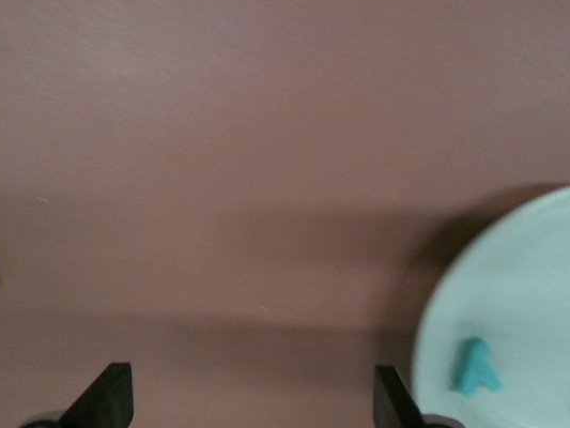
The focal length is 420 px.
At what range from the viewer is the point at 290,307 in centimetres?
23.7

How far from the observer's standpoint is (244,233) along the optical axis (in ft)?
0.75

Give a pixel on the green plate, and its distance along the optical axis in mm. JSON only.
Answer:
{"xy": [548, 287], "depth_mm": 229}

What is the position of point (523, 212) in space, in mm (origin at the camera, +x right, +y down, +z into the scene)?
(118, -1, 203)

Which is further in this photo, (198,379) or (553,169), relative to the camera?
(198,379)

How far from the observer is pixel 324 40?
0.692ft

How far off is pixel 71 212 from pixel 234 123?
10.3 cm

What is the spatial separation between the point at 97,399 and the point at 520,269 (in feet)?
0.71

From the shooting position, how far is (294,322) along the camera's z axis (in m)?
0.24

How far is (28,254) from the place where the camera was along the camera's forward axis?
0.23m

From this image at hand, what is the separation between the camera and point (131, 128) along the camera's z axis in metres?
0.22

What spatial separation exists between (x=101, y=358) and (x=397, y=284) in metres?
0.18

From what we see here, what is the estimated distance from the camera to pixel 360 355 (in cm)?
24.2

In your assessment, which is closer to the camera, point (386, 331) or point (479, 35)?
point (479, 35)

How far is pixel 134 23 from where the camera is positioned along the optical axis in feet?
0.69

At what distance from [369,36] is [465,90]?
0.187 feet

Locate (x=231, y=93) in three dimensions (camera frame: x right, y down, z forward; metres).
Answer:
(-0.028, -0.062, 0.215)
